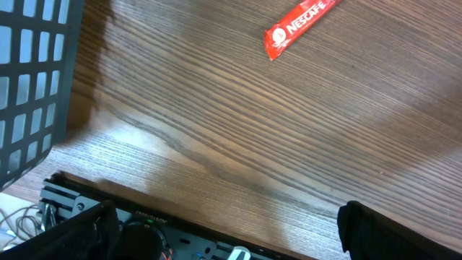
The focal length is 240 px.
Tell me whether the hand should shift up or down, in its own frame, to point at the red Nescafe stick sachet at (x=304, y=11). up
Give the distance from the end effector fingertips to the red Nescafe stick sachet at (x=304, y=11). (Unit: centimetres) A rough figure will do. 25 centimetres
